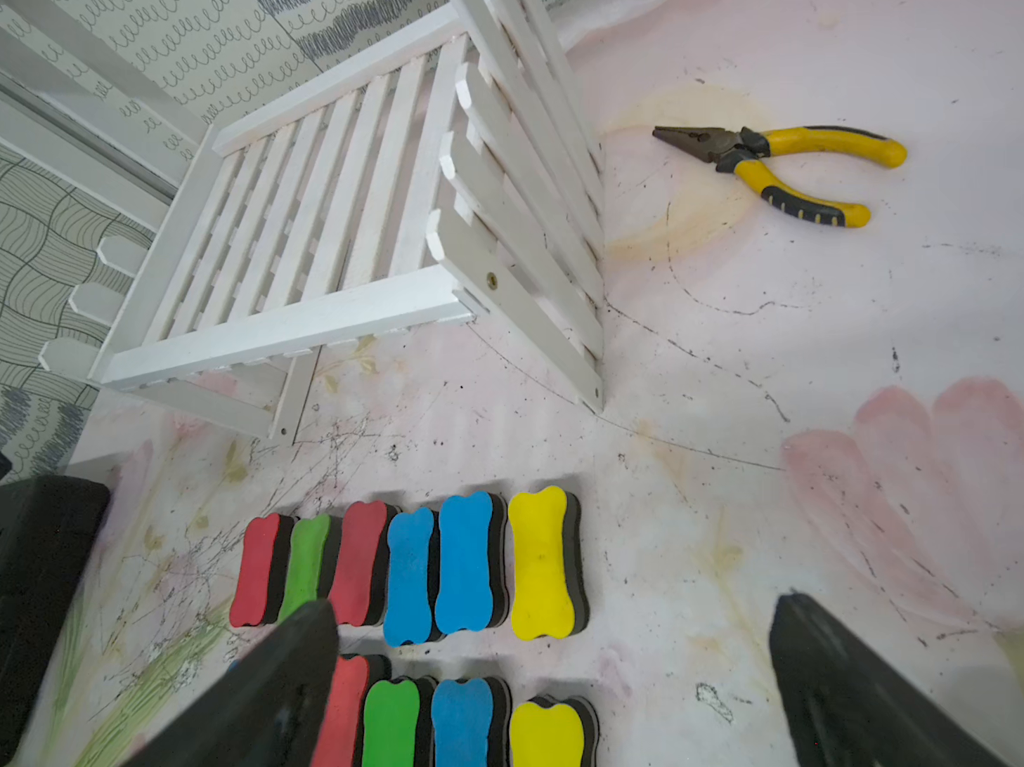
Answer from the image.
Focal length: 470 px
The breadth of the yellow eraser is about 0.04 m.
